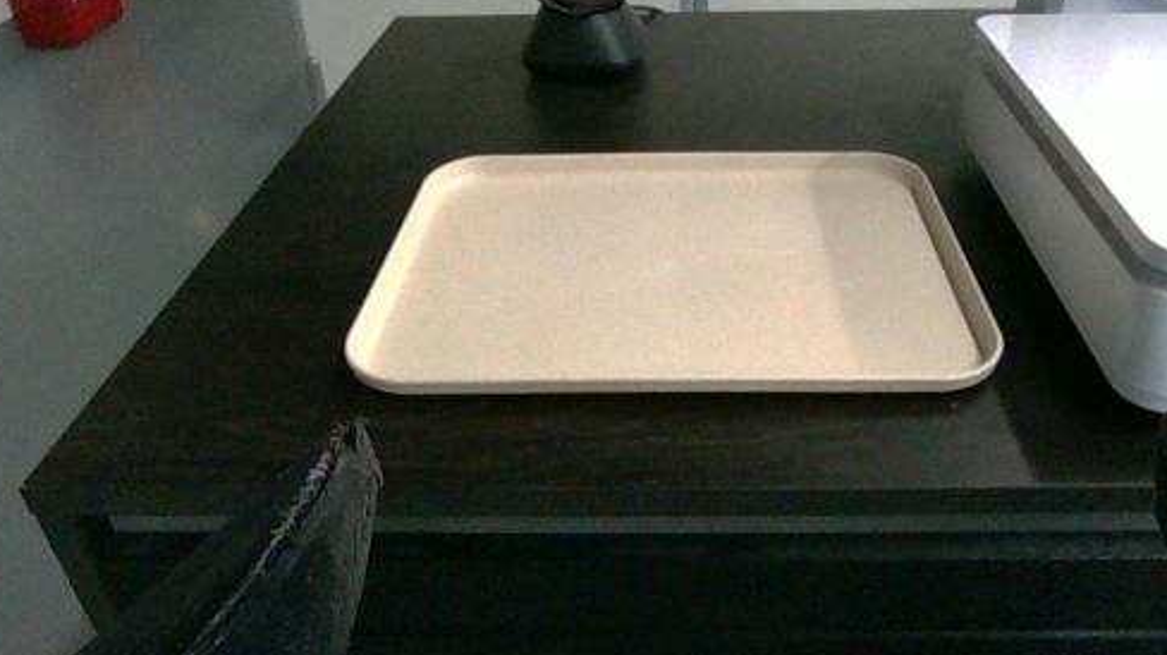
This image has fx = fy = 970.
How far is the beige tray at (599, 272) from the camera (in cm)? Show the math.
Actual size ≈ 30.5 cm
Endpoints: (381, 272), (969, 272)
Size in the image = 969 - 381 = 588 px
Depth = focal length · actual size / size in the image = 970 · 30.5 / 588 = 50.3 cm
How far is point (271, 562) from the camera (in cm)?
7.8
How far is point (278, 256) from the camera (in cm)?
54.0
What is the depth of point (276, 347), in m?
0.469
